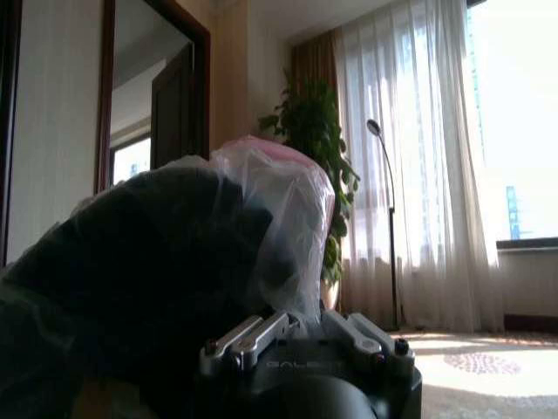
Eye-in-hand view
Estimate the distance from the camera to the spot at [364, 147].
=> 289 centimeters
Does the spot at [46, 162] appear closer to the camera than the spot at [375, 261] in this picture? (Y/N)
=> Y
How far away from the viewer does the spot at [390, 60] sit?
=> 283 centimeters
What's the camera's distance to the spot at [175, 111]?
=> 268 centimeters
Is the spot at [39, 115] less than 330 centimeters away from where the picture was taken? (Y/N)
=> Y
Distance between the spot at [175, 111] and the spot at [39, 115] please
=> 132 centimeters
